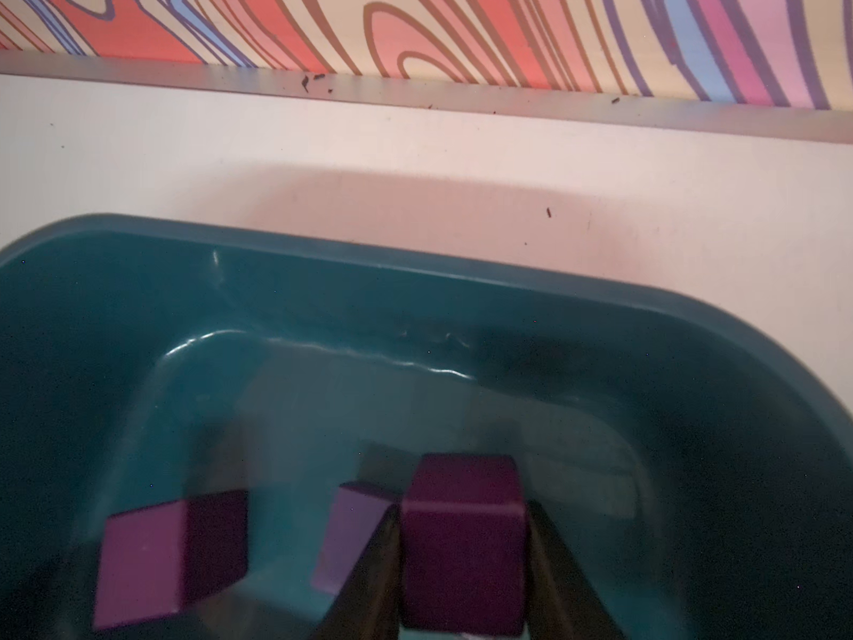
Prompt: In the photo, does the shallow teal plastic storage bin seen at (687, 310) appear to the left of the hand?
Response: no

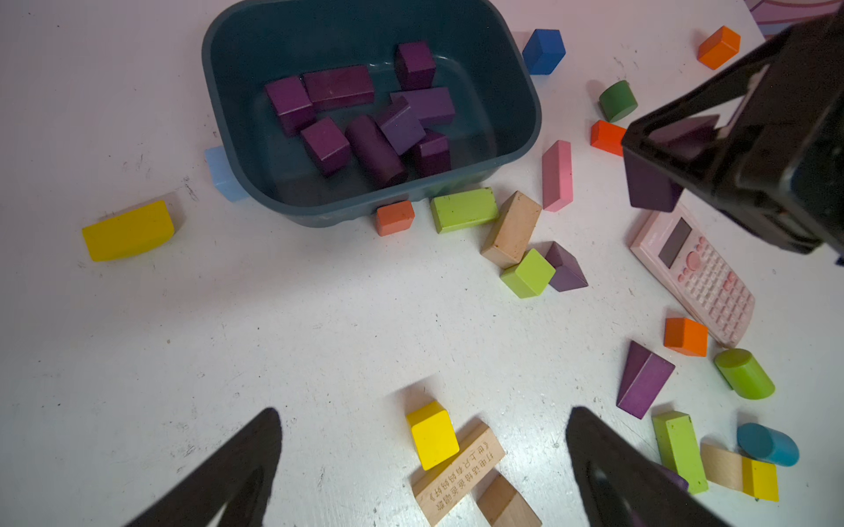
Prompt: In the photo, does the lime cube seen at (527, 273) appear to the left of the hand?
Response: no

